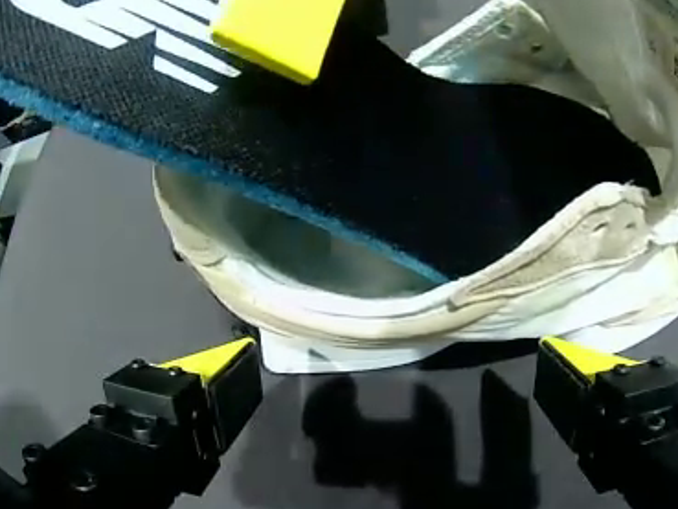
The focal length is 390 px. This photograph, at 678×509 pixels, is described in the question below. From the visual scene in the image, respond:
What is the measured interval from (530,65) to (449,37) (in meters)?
0.03

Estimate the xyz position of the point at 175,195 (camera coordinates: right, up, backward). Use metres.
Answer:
(-0.043, 0.014, -0.094)

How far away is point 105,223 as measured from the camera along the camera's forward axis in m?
0.24

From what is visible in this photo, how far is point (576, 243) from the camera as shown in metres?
0.07

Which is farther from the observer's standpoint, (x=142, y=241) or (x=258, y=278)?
(x=142, y=241)

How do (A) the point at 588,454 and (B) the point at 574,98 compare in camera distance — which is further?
(B) the point at 574,98

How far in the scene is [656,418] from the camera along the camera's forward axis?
56mm

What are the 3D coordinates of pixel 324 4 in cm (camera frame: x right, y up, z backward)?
(-0.4, 4.4, -6.0)

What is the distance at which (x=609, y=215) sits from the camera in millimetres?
70

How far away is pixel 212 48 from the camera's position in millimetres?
57

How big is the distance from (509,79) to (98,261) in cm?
26.3

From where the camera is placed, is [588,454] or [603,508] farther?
[603,508]

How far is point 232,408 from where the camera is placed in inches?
3.63

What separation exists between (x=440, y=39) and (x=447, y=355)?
13.4cm

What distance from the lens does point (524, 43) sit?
101 mm

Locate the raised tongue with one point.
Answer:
(629, 4)

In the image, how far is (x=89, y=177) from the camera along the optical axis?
26.7 cm

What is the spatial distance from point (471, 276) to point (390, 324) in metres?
0.03

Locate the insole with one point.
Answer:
(408, 151)
